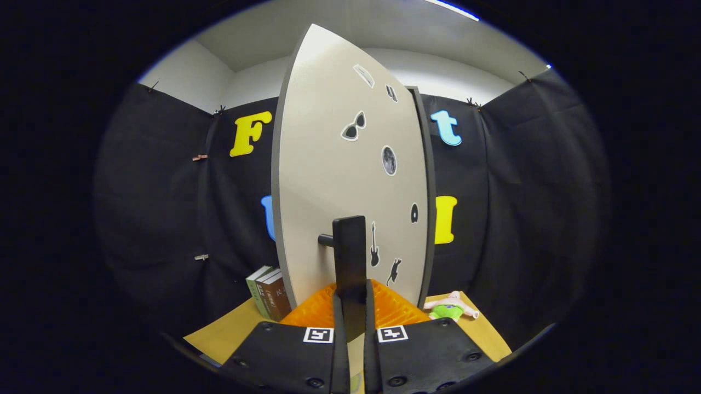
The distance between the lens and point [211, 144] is 30.9 inches.
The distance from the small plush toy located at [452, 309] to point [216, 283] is 48.4 inches.
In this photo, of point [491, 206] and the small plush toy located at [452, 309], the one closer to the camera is the small plush toy located at [452, 309].
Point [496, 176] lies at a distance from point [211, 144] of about 66.6 inches.
